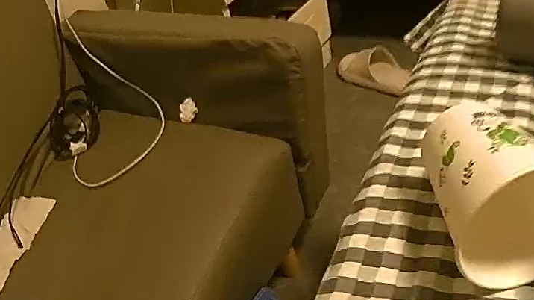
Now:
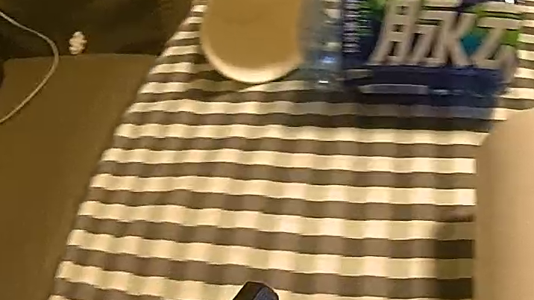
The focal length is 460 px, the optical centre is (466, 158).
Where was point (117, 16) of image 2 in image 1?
[236, 90]
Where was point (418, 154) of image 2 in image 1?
out of view
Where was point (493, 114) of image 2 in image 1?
out of view
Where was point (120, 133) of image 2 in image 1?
out of view
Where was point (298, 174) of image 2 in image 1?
out of view
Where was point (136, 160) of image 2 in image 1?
out of view
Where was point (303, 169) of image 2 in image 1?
out of view
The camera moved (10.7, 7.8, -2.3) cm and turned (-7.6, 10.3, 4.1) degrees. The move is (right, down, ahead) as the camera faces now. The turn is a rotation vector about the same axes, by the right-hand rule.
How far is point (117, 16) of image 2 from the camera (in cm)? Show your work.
In image 1: (236, 90)
Lens distortion: too large to triangulate
Depth ≈ 55.2 cm
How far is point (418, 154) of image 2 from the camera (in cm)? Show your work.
In image 1: out of view, so can't triangulate
Depth ≈ 22.9 cm
